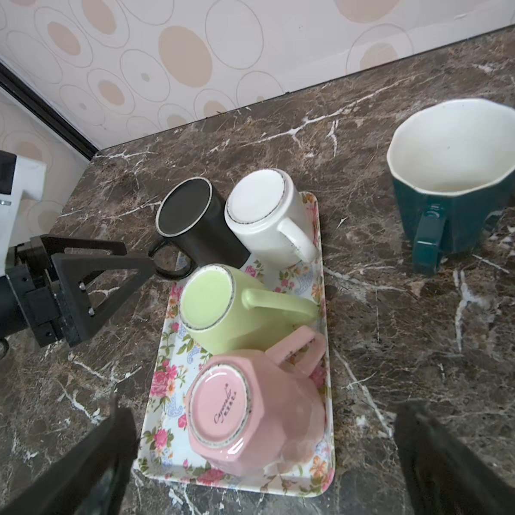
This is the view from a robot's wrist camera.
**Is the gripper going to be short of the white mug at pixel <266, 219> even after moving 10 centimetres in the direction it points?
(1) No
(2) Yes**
(2)

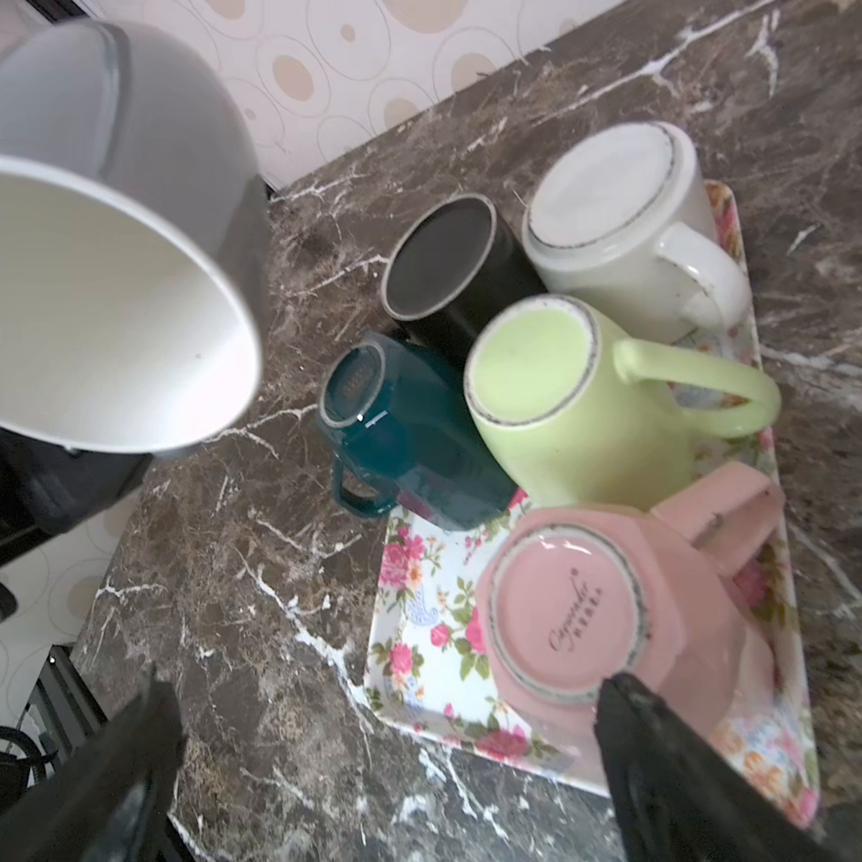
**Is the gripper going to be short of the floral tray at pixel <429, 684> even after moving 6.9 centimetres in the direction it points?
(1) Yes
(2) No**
(1)

